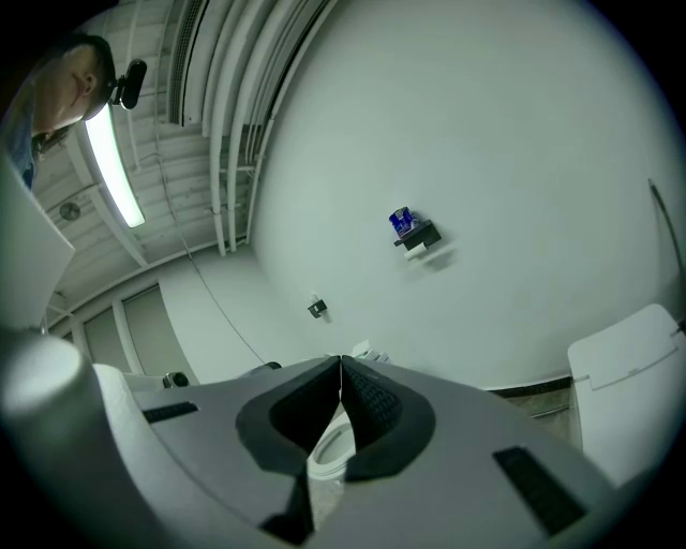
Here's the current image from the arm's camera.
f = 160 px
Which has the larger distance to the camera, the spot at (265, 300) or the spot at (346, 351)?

the spot at (265, 300)

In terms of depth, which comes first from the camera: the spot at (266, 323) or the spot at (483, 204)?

the spot at (483, 204)

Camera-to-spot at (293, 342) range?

2.23 metres

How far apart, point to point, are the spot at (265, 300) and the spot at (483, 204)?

2.57 metres

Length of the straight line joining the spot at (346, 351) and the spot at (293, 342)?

1.05 metres

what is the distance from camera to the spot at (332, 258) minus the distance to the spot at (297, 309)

-0.84 metres

